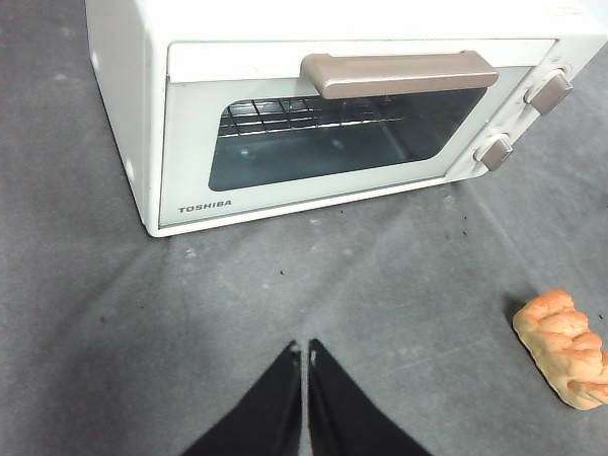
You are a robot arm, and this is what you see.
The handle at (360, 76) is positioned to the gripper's right.
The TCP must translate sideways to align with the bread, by twenty-three centimetres to the right.
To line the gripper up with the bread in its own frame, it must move sixteen centimetres down.
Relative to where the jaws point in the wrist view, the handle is seven centimetres up.
